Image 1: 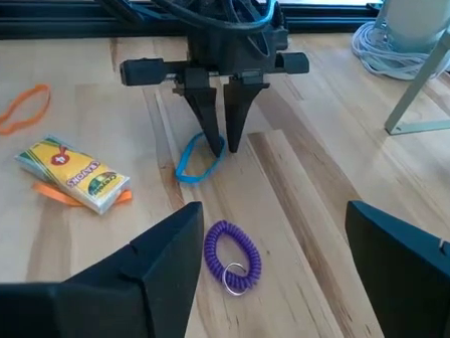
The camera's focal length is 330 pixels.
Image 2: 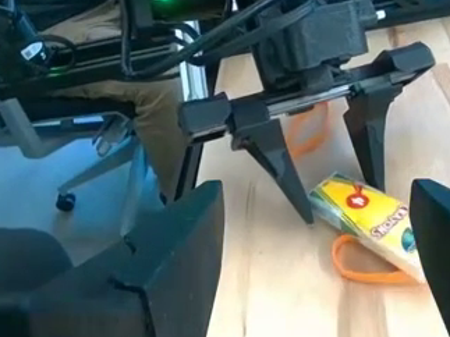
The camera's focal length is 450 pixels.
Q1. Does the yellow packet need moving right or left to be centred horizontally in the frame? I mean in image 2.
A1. Left

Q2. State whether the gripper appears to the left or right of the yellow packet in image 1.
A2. Right

